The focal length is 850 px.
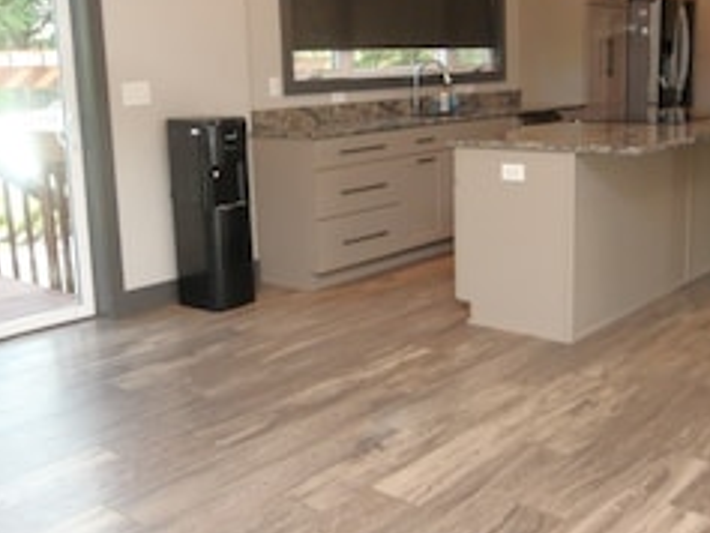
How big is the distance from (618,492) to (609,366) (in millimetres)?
1104

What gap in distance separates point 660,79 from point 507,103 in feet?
4.79

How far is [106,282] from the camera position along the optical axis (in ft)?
15.4

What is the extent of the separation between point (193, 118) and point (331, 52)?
56.7 inches

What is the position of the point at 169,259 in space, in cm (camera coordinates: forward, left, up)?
(495, 107, 6)

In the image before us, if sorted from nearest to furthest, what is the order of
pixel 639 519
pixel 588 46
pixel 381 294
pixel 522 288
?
pixel 639 519
pixel 522 288
pixel 381 294
pixel 588 46

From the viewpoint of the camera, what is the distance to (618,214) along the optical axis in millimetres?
4203

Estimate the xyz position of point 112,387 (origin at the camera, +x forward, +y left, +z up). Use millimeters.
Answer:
(3711, 1041, -510)

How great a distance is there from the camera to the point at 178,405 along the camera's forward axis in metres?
3.49

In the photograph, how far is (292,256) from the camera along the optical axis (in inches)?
205

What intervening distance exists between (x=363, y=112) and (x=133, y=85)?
1903 millimetres

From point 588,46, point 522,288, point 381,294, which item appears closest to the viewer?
point 522,288

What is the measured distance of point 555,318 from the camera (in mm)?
4046

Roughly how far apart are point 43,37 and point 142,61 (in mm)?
519

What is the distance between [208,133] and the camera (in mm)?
4561

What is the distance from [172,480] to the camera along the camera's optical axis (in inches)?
113

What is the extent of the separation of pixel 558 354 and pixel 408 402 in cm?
86

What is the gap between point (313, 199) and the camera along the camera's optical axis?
4.98m

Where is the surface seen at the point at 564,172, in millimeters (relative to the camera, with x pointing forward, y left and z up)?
(3837, -947, 435)

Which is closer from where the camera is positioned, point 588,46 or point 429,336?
point 429,336

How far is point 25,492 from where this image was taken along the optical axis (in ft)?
9.28

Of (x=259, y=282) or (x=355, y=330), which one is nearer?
(x=355, y=330)
